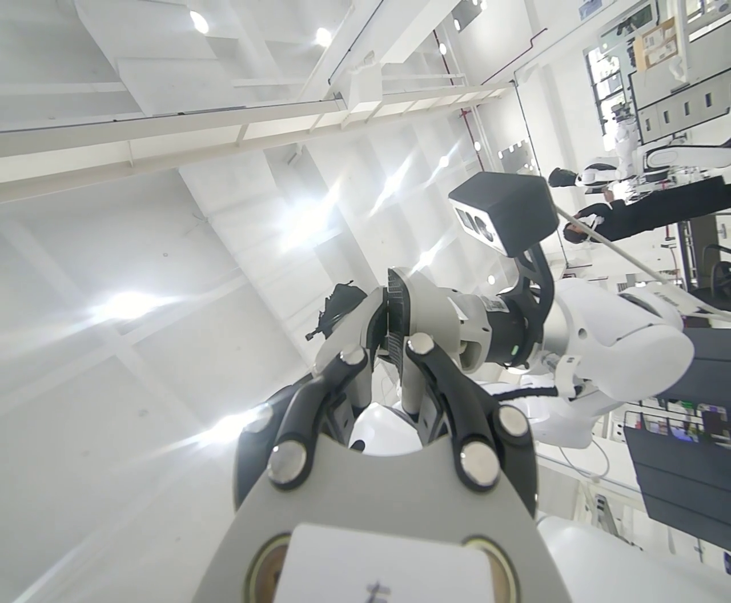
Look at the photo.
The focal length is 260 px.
<question>Of the spot at [325, 411] and the spot at [451, 244], which has the smaller depth? Tell me briefly.</question>
<answer>The spot at [325, 411], by the look of it.</answer>
<question>How far from the spot at [451, 244] is the spot at [348, 373]? Answer in a sentence.</question>
<answer>The distance is about 555.9 cm.</answer>
<question>Now find how far the spot at [559, 157] is from the spot at [321, 93]. Answer in a sentence.</question>
<answer>The distance is about 523.9 cm.</answer>
<question>Could you tell me how far apart the spot at [325, 411] and the spot at [373, 491] really are? Tell me briefly.</question>
<answer>2.6 cm</answer>
<question>In this picture, how far from the camera is the spot at [559, 157]? Tell me briefly.</question>
<answer>Somewhere near 556.8 cm.</answer>
<question>How much distance separates the camera from the spot at [357, 378]? Tell me briefly.</question>
<answer>Approximately 9.2 cm.</answer>
<question>Need depth of the spot at [373, 491] from the camera. Answer in a sentence.</question>
<answer>I'd say 5.8 cm.</answer>
